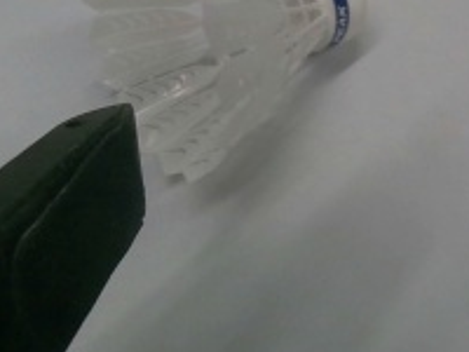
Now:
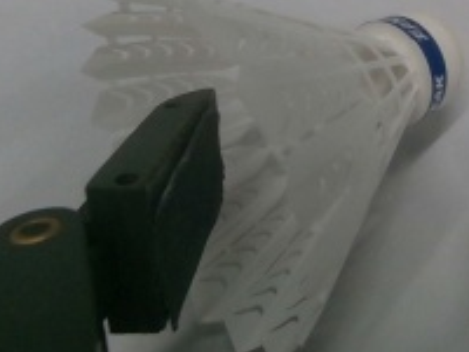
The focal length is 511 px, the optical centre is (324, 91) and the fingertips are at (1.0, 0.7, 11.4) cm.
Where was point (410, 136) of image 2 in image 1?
[329, 64]
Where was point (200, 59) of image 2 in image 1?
out of view
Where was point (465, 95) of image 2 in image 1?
[373, 35]
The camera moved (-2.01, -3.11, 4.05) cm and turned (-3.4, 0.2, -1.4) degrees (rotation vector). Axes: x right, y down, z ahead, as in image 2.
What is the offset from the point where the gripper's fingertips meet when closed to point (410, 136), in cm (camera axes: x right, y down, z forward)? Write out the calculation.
Match in image 1: (329, 64)
Lens distortion: small
With the camera's turn undone = (329, 64) rotated by (3.4, -0.2, 1.4) degrees = (328, 34)
Parallax in y = 34 - 136 = -102 px
Pixels from centre = 34 - 91 = -57 px
Depth = (focal length × move down - pixels from centre × move ahead) / parallax = (511 × (-3.11) - (-57) × 4.05) / (-102) = (-1589.21 - (-230.85)) / (-102) = -1358.36 / (-102) = 13.3 cm
Right of the camera = (x - centre x) × depth / focal length = (410 - 324) × 13.3 / 511 = 2.2 cm
Down from the camera = (y - centre y) × depth / focal length = (136 - 91) × 13.3 / 511 = 1.2 cm
Offset = (right, down, depth) - fingertips = (2.2, 1.2, 13.3) - (1.0, 0.7, 11.4) = (1.2, 0.5, 1.9) cm
Between the fingers? no
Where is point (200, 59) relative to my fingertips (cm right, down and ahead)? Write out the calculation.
Match in image 1: out of view, so can't triangulate
Estimated depth ≈ 11.5 cm
Right of the camera = (x - centre x) × depth / focal length = (200 - 324) × 11.5 / 511 = -2.8 cm
Down from the camera = (y - centre y) × depth / focal length = (59 - 91) × 11.5 / 511 = -0.7 cm
Offset = (right, down, depth) - fingertips = (-2.8, -0.7, 11.5) - (1.0, 0.7, 11.4) = (-3.8, -1.4, 0.1) cm
Between the fingers? maybe
